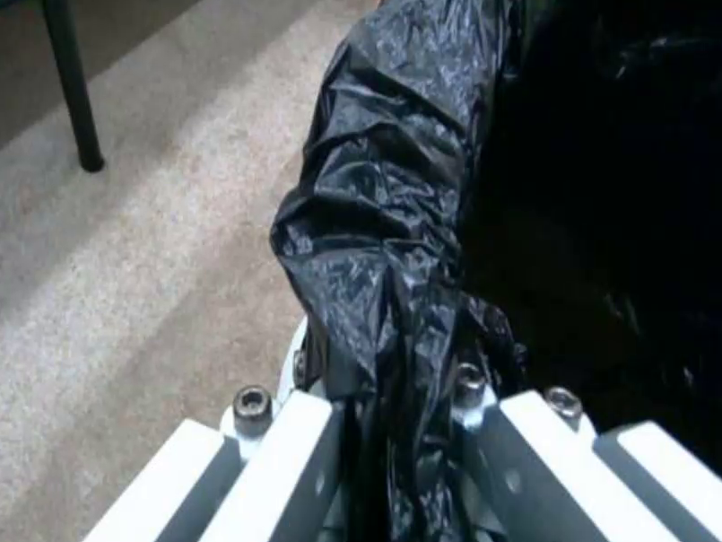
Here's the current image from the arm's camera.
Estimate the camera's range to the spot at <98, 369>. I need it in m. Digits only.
0.409

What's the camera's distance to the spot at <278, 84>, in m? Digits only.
0.706

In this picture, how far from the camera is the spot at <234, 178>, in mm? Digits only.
581

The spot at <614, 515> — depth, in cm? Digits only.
6.3

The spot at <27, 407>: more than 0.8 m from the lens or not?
No.

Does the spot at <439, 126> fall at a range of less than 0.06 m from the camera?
No.

